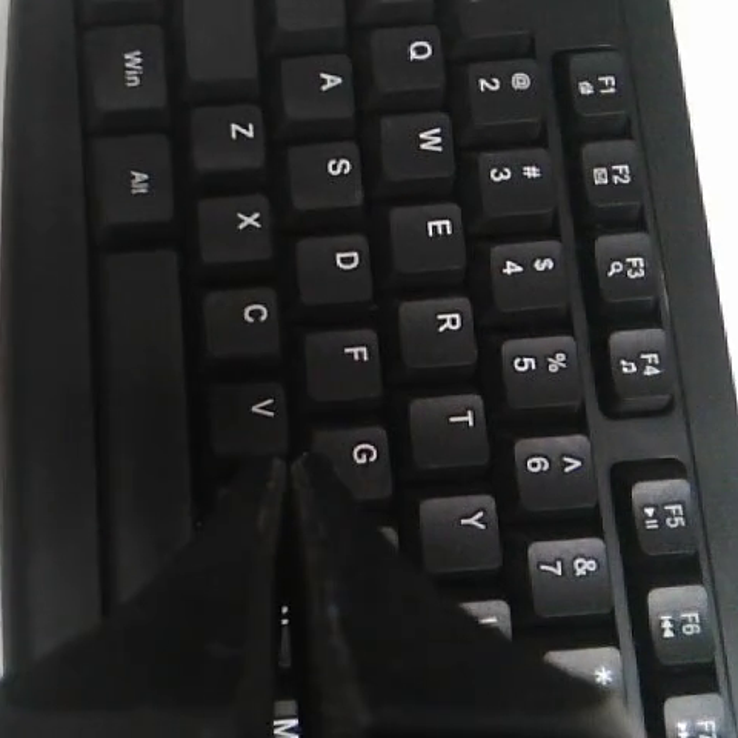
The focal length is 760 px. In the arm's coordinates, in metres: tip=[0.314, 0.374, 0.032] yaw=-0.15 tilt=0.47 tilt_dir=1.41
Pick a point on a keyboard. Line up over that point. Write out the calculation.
Keyboard: pixel (389, 237)
Going straight down, the gripper lands at: (281, 530)
Error right in the picture: about 0.020 m
Error up in the picture: about 0.058 m
Picture right, in the arm's axes = (cos(yaw), sin(yaw)) = (cos(-0.15), sin(-0.15)) = (0.989, -0.149)
Picture up, in the arm's axes = (-sin(yaw), cos(yaw)) = (0.149, 0.989)
Move = error right * picture right + error up * picture up = 0.020 * (0.989, -0.149) + 0.058 * (0.149, 0.989) = (0.028, 0.054) m
Target = tip + move = (0.314, 0.374) + (0.028, 0.054) = (0.342, 0.428) m
Distance to move = sqrt(0.028^2 + 0.054^2) = 0.061 m
Lined up before moving (within 0.02 m)? 0.061 >= 0.02, so no
